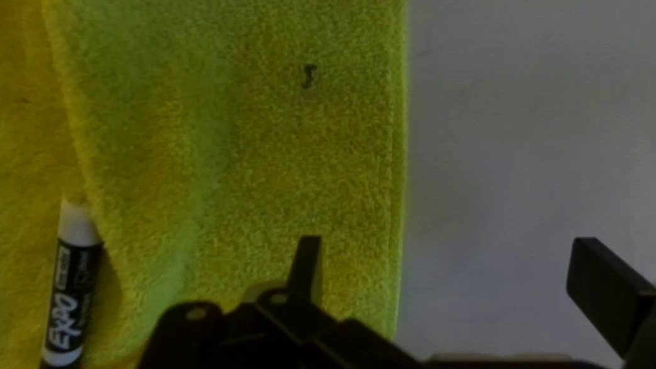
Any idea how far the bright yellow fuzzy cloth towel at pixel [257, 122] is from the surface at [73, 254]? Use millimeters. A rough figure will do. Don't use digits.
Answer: one hundred three millimetres
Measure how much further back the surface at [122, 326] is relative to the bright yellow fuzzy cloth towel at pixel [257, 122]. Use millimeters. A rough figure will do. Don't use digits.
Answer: forty-six millimetres
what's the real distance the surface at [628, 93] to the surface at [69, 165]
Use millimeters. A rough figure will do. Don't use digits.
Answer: two hundred sixteen millimetres
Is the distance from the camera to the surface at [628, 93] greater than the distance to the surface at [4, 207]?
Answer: no
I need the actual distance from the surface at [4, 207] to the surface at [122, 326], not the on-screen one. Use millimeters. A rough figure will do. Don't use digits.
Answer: seventy-four millimetres
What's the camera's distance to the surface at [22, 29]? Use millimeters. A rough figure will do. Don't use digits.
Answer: one hundred eighty-one millimetres
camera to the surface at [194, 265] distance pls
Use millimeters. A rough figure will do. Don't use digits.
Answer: two hundred eight millimetres
